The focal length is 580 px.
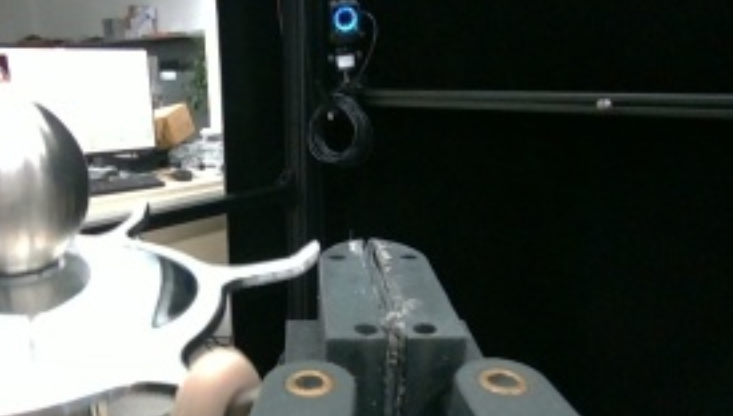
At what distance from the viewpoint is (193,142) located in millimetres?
1993

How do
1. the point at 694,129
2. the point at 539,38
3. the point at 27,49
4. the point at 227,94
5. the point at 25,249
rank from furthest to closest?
1. the point at 27,49
2. the point at 227,94
3. the point at 539,38
4. the point at 694,129
5. the point at 25,249

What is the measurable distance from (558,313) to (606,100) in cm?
44.5

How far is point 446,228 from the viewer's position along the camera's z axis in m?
1.378

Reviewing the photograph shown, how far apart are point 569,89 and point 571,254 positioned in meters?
0.332

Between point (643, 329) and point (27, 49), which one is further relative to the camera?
point (27, 49)

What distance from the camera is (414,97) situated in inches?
53.10

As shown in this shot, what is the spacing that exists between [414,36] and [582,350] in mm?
778

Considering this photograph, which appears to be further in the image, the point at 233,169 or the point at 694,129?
the point at 233,169

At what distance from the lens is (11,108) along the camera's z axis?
0.348 feet

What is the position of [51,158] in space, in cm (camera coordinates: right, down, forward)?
(-6.2, -1.0, 10.9)

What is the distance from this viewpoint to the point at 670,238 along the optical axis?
3.667 feet

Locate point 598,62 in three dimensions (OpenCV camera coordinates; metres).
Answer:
(0.436, -0.273, 1.151)

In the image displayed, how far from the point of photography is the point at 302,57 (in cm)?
137.5

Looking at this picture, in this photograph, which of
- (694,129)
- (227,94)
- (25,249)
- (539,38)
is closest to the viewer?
(25,249)

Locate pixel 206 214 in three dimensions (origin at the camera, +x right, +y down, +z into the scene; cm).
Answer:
(-36.1, 1.5, 127.7)

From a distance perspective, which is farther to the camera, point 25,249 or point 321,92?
point 321,92

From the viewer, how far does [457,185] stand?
1.347m

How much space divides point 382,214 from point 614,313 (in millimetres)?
571

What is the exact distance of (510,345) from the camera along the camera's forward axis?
1.330 metres

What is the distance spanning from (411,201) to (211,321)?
4.287ft

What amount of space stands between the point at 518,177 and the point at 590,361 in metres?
0.415

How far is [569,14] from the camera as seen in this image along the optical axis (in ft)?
3.827
